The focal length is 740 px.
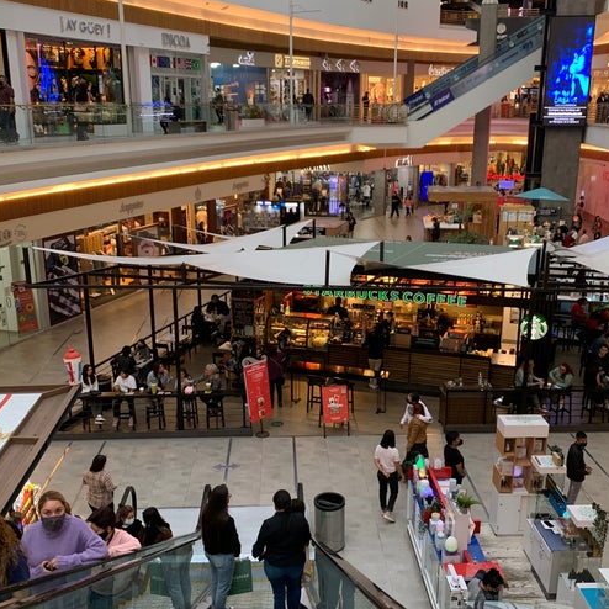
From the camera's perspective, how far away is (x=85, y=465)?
36.6ft

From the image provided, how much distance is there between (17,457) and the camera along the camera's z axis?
5325 millimetres

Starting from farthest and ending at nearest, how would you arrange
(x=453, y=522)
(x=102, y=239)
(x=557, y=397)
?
(x=102, y=239), (x=557, y=397), (x=453, y=522)

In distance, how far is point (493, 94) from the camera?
24967mm

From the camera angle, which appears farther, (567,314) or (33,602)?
(567,314)

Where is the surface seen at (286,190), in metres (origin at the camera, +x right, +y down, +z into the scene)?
(-0.80, -5.10, 33.41)

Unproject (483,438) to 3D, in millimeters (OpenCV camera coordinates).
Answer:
(2953, 2203, 12144)

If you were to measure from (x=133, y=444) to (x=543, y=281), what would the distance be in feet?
22.8

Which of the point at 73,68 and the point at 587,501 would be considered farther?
the point at 73,68

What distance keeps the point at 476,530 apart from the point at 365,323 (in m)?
7.59

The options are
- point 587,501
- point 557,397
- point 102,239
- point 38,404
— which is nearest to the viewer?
point 38,404

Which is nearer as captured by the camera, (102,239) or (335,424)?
(335,424)

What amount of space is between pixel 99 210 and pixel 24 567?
14.4 meters

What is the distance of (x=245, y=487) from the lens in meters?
10.5

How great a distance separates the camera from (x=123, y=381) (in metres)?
12.3

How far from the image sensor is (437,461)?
30.6ft

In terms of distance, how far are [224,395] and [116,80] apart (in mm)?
11852

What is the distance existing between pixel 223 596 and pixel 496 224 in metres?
22.4

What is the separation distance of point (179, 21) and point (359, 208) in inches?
659

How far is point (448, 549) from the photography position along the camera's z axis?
756 centimetres

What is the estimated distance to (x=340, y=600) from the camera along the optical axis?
5.23 meters

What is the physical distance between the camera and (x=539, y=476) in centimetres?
925

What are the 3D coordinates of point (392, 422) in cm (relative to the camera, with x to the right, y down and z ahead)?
(154, 206, 1294)
